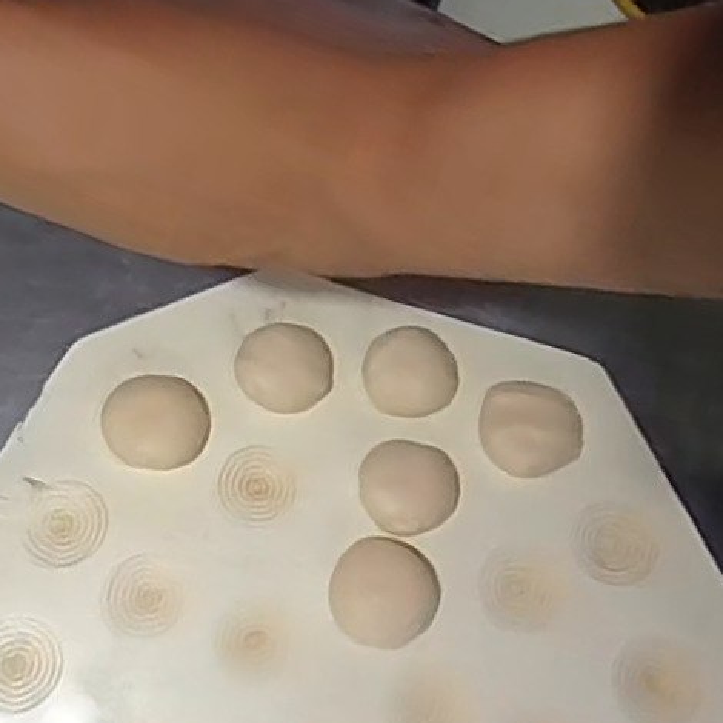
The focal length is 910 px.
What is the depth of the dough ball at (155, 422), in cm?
46.7
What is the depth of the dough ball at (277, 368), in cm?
47.5
